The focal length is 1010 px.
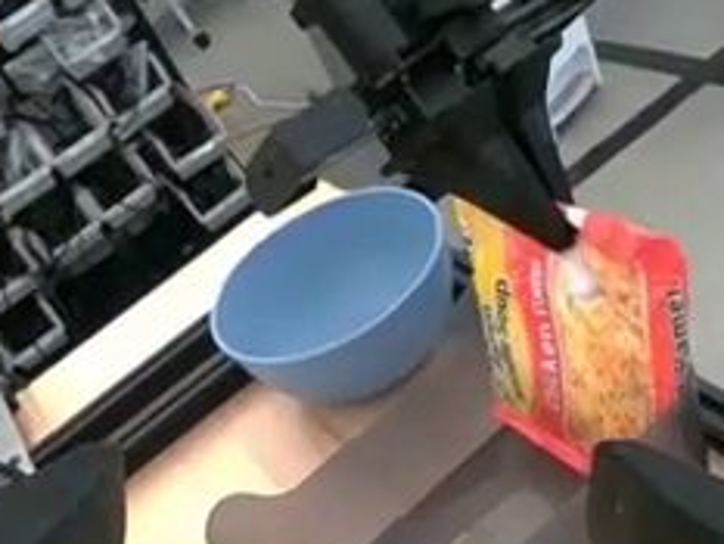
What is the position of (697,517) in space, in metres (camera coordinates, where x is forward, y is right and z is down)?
(0.088, 0.028, 0.021)

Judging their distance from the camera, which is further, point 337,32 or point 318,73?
point 318,73

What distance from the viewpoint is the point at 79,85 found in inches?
85.03

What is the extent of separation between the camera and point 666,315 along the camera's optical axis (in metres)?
0.38

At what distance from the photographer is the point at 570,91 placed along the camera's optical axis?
2314 millimetres

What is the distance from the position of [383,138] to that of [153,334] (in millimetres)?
396

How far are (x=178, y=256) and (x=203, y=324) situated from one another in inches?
65.74

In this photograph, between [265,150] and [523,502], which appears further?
[523,502]

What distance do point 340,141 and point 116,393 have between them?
15.40 inches

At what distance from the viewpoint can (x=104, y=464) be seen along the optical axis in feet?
0.31

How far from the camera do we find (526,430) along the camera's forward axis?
0.48 metres

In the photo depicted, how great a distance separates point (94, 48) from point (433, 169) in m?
1.87

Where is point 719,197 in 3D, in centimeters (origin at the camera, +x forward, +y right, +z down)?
(194.1, 65.3, -13.6)

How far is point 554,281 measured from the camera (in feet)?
1.36

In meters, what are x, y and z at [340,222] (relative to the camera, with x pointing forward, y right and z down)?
(0.638, -0.016, -0.031)

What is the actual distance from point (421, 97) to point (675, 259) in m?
0.11

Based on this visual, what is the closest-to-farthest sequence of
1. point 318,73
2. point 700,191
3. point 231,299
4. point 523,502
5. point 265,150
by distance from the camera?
point 265,150 < point 523,502 < point 231,299 < point 700,191 < point 318,73

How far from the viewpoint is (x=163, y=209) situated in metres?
2.31

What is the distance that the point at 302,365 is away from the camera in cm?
54.1

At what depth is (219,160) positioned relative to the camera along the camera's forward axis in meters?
2.34

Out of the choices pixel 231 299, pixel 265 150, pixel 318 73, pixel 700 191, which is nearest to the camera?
pixel 265 150

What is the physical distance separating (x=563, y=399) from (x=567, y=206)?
0.293 feet
